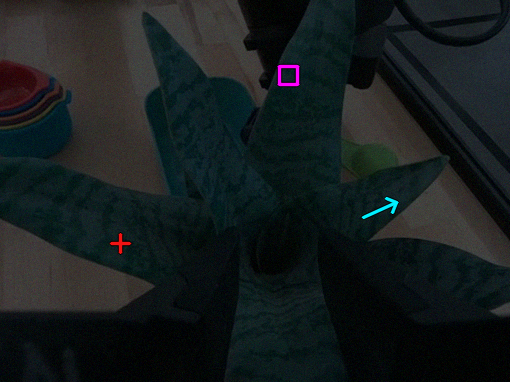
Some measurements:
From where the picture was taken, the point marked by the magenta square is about 15 cm away.
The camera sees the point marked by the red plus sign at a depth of 12 cm.
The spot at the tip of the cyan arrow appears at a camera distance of 12 cm.
